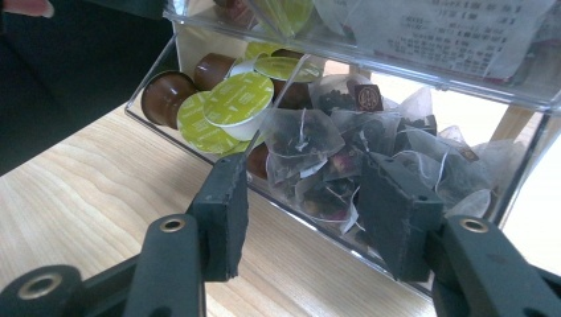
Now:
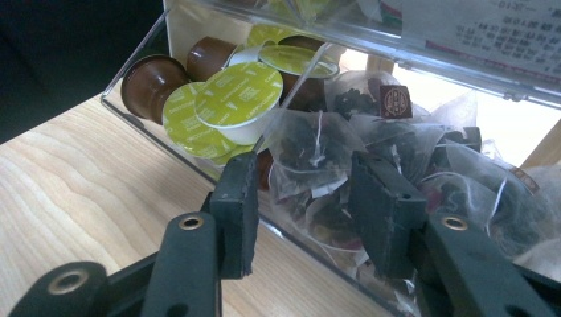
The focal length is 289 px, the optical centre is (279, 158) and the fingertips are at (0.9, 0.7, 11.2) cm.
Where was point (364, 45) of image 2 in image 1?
[332, 55]
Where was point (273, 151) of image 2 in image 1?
[268, 143]
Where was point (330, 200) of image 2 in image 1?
[314, 179]
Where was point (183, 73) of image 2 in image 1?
[191, 84]
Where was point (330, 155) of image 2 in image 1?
[313, 143]
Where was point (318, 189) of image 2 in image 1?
[305, 171]
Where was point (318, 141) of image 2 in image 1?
[301, 132]
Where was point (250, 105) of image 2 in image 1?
[248, 106]
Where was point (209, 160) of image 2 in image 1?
[216, 155]
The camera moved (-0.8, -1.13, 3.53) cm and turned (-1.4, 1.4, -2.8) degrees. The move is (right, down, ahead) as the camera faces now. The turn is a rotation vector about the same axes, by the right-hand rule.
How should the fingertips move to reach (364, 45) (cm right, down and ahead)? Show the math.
In image 1: (332, 55)
Lens distortion: small
Without the rotation = (332, 55) rotated by (1.4, -1.4, 2.8) degrees = (330, 50)
Shift in x = 330 - 364 = -34 px
Pixels from centre = 330 - 279 = 51 px
Depth = (focal length · move right - pixels from centre · move ahead) / shift = (289 · (-0.8) - 51 · 3.53) / (-34) = (-231.2 - 180.03) / (-34) = -411.23 / (-34) = 12.1 cm
Right of the camera = (x - centre x) · depth / focal length = (364 - 279) · 12.1 / 289 = 3.6 cm
Down from the camera = (y - centre y) · depth / focal length = (45 - 158) · 12.1 / 289 = -4.7 cm
Offset = (right, down, depth) - fingertips = (3.6, -4.7, 12.1) - (0.9, 0.7, 11.2) = (2.7, -5.4, 0.9) cm
Between the fingers? no
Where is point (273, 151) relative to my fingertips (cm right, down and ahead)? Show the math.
In image 1: (268, 143)
Lens distortion: small
Without the rotation = (268, 143) rotated by (1.4, -1.4, 2.8) degrees = (262, 135)
Shift in y = 135 - 151 = -16 px
Pixels from centre = 135 - 158 = -23 px
Depth = (focal length · move down - pixels from centre · move ahead) / shift = (289 · (-1.13) - (-23) · 3.53) / (-16) = (-326.57 - (-81.19)) / (-16) = -245.38 / (-16) = 15.3 cm
Right of the camera = (x - centre x) · depth / focal length = (273 - 279) · 15.3 / 289 = -0.3 cm
Down from the camera = (y - centre y) · depth / focal length = (151 - 158) · 15.3 / 289 = -0.4 cm
Offset = (right, down, depth) - fingertips = (-0.3, -0.4, 15.3) - (0.9, 0.7, 11.2) = (-1.2, -1.1, 4.1) cm
Between the fingers? no
